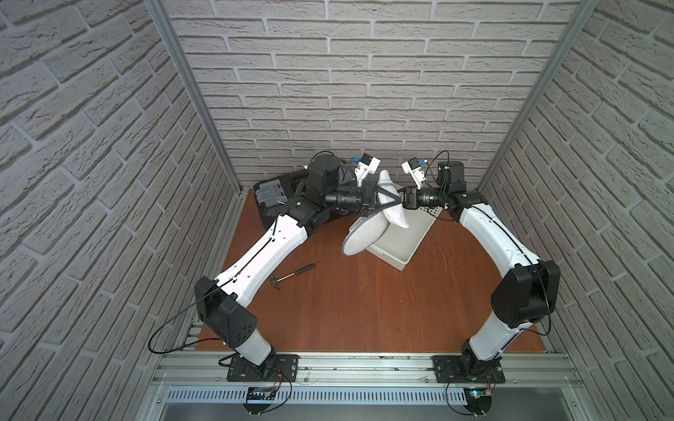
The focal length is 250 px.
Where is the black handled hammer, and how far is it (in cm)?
(273, 279), 92.7 cm
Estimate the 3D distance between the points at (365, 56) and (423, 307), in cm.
86.0
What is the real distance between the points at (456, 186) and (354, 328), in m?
0.545
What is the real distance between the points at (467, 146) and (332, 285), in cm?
80.4
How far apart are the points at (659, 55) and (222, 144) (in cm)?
129.4
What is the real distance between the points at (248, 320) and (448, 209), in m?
0.509
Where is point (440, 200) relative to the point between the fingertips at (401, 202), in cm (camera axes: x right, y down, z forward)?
11.5, -0.8, 5.9
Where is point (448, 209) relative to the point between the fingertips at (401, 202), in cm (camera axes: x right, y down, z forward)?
12.5, 1.7, 2.9
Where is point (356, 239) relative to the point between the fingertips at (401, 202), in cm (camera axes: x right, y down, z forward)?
-10.5, 9.1, 4.2
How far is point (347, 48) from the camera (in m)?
0.798
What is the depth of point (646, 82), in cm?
56.7
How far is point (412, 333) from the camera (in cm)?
82.8
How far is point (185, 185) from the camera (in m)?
0.865
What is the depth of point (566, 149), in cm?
78.2
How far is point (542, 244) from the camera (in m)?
0.872
